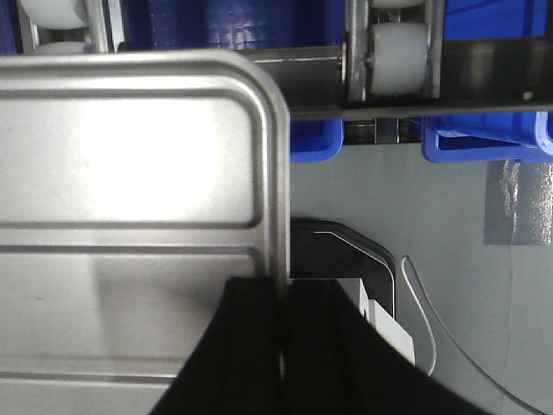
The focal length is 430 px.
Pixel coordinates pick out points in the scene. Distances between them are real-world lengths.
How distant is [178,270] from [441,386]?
0.08 m

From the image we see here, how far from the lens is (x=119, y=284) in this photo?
13.2cm

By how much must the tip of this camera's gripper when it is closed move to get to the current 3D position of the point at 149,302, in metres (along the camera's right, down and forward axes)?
(-0.040, 0.004, 0.012)

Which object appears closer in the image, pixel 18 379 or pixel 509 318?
pixel 18 379

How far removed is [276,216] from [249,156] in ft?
0.06

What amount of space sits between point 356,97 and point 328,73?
0.02m

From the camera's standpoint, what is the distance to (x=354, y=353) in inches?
3.06

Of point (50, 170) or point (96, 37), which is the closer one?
point (50, 170)

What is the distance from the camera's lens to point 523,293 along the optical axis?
102.1 cm

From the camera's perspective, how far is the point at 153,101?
116mm

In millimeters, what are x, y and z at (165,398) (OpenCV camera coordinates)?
(-16, 29, 61)

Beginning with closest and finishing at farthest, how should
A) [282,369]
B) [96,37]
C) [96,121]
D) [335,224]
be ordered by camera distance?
[282,369] < [96,121] < [96,37] < [335,224]

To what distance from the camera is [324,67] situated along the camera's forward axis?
0.592 ft

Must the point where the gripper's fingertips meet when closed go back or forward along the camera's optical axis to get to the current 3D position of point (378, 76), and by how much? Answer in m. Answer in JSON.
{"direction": "forward", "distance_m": 0.053}

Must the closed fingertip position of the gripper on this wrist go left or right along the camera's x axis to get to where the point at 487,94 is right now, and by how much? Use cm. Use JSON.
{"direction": "right", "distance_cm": 8.8}

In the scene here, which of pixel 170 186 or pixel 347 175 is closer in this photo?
pixel 170 186

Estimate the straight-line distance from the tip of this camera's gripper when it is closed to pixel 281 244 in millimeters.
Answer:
16

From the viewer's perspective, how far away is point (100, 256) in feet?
0.43

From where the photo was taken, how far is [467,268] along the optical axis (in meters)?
0.99

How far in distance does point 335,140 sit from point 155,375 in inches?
17.63

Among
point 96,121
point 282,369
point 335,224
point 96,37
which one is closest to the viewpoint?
point 282,369

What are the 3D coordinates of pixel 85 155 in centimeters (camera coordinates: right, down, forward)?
(-5.5, -1.1, 12.3)

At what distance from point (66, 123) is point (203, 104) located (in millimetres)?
40

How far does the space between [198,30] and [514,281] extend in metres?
0.90

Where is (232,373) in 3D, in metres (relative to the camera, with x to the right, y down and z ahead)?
(-0.007, 0.029, 0.068)

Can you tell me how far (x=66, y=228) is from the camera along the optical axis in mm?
129

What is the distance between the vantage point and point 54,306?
0.14 m
